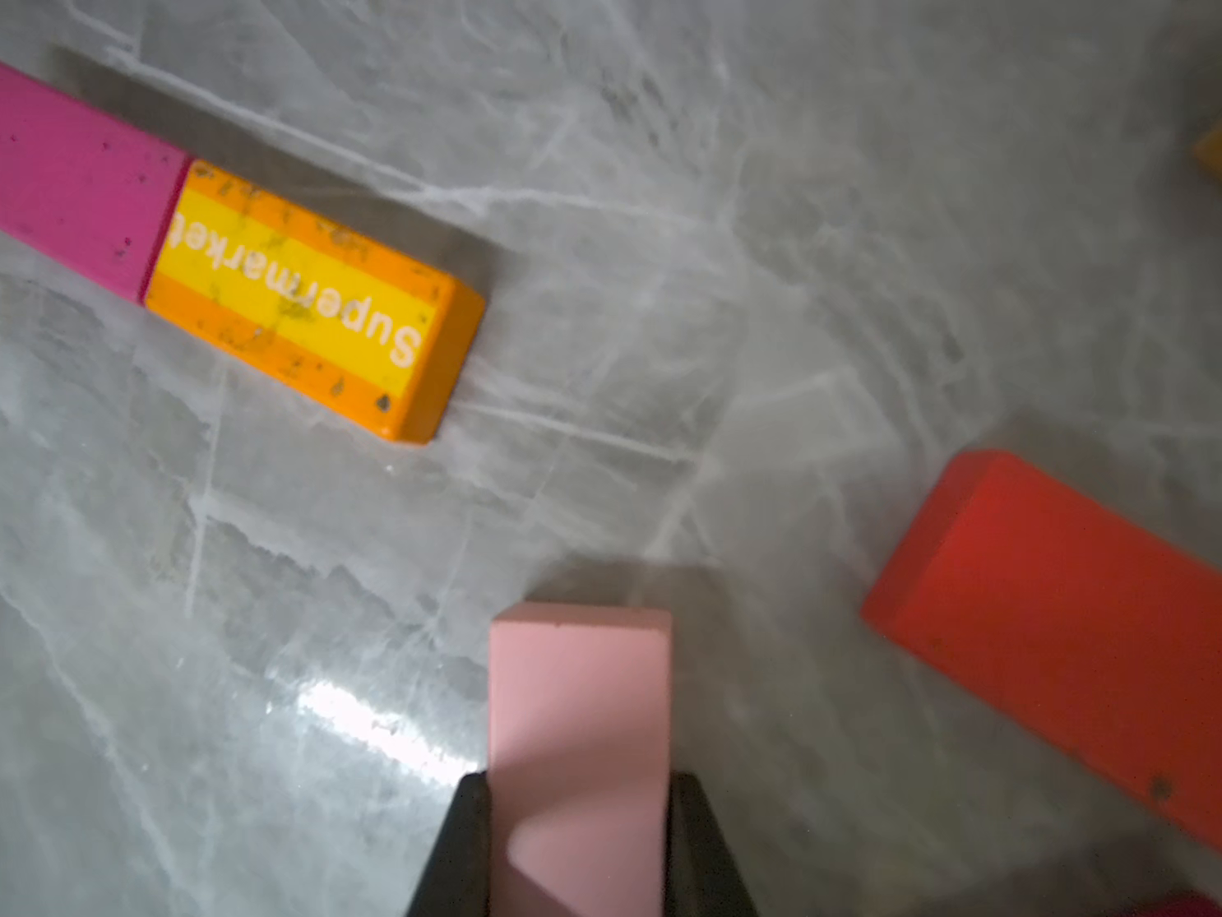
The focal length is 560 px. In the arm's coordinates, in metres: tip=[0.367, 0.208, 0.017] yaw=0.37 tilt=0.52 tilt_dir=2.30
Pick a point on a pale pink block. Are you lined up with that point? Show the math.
Pale pink block: pixel (578, 663)
Going straight down, the gripper lands at: (589, 808)
Error right in the image ≈ -0.001 m
Error up in the image ≈ 0.026 m
Image right, in the arm's axes = (cos(yaw), sin(yaw)) = (cos(0.37), sin(0.37)) = (0.932, 0.362)
Image up, in the arm's axes = (-sin(yaw), cos(yaw)) = (-0.362, 0.932)
Move = error right · image right + error up · image up = -0.001 · (0.932, 0.362) + 0.026 · (-0.362, 0.932) = (-0.010, 0.024) m
New position = tip + move = (0.367, 0.208) + (-0.010, 0.024) = (0.357, 0.232) m
Length of the move = √((-0.010)² + 0.024²) = 0.026 m
Lined up (within 0.02 m)? 0.026 ≥ 0.02, so no
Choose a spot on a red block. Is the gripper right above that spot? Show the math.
Red block: pixel (1192, 690)
Going straight down, the gripper lands at: (589, 808)
Error right in the image ≈ 0.082 m
Error up in the image ≈ 0.027 m
Image right, in the arm's axes = (cos(yaw), sin(yaw)) = (cos(0.37), sin(0.37)) = (0.932, 0.362)
Image up, in the arm's axes = (-sin(yaw), cos(yaw)) = (-0.362, 0.932)
Move = error right · image right + error up · image up = 0.082 · (0.932, 0.362) + 0.027 · (-0.362, 0.932) = (0.067, 0.055) m
New position = tip + move = (0.367, 0.208) + (0.067, 0.055) = (0.434, 0.263) m
Length of the move = √(0.067² + 0.055²) = 0.087 m
Lined up (within 0.02 m)? 0.087 ≥ 0.02, so no
